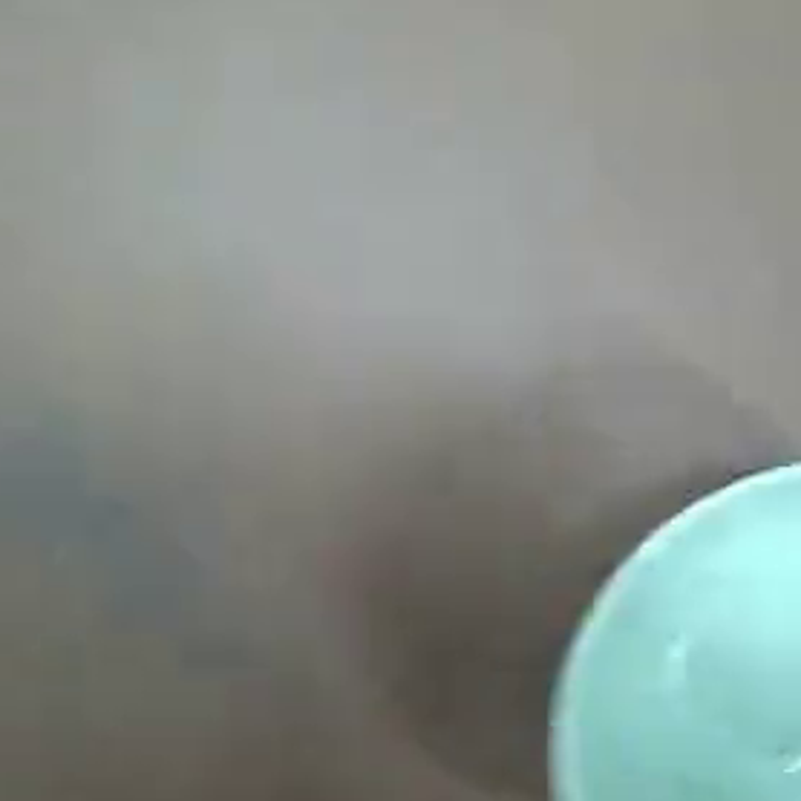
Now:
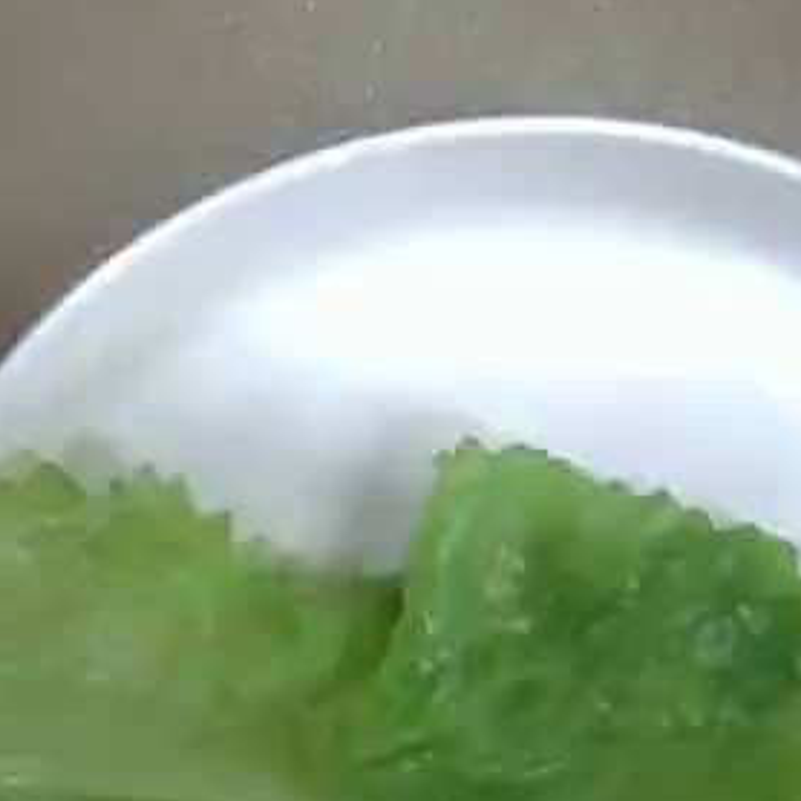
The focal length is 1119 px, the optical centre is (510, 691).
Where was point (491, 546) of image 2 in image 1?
out of view
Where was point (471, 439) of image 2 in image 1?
out of view
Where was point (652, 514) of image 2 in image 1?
out of view
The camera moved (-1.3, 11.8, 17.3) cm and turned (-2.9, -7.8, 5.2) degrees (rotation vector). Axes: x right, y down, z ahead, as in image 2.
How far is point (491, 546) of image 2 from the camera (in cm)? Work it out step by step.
In image 1: out of view, so can't triangulate
Depth ≈ 14.3 cm
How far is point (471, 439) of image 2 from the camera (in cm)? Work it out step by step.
In image 1: out of view, so can't triangulate
Depth ≈ 14.6 cm
